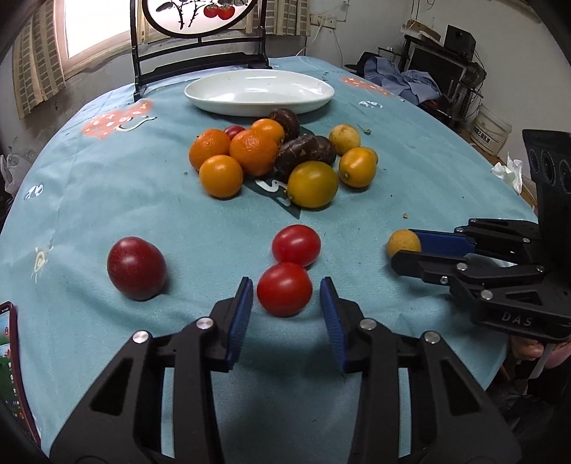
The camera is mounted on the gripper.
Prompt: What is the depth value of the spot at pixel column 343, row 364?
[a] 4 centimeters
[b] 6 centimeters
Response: [b] 6 centimeters

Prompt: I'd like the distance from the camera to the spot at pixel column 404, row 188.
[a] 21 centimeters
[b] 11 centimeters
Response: [a] 21 centimeters

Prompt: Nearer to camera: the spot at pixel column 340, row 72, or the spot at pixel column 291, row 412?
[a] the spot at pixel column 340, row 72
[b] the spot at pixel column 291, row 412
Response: [b] the spot at pixel column 291, row 412

